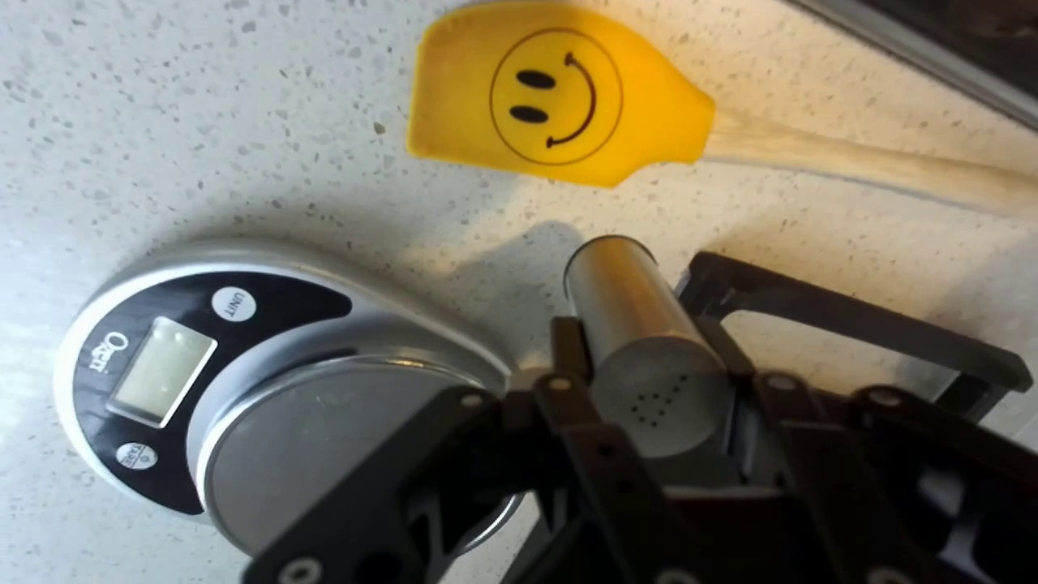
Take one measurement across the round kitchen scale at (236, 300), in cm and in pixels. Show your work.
True span ~ 12.9 cm
Edges: (206, 521), (336, 259)
Span in the image = sqrt((336 - 206)**2 + (521 - 259)**2) = 292 px
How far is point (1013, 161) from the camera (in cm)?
29.0
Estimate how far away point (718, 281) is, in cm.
26.3
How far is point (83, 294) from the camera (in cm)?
23.6
